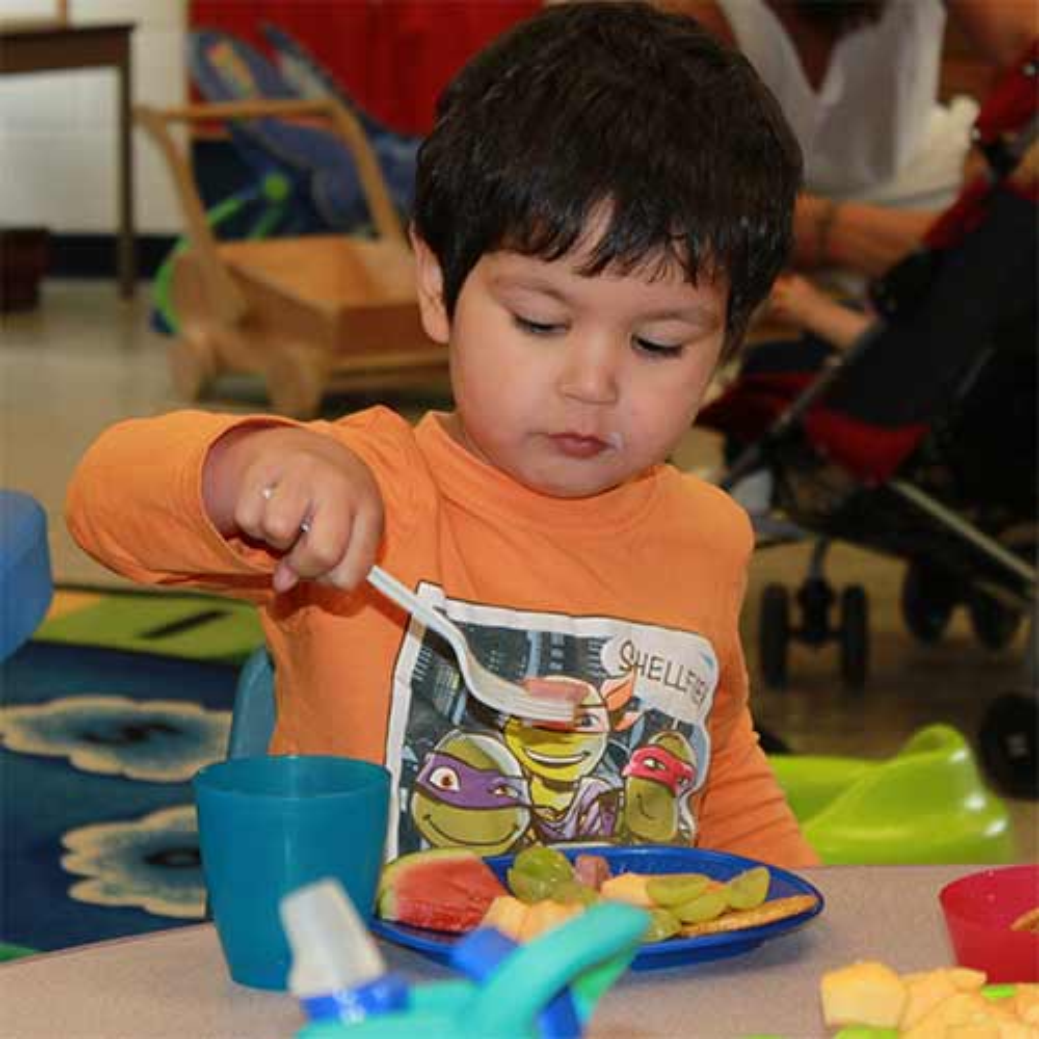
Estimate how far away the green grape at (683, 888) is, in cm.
126.7
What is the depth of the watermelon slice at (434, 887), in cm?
127.3
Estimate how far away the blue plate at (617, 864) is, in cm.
125.8
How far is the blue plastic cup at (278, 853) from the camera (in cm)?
121.9
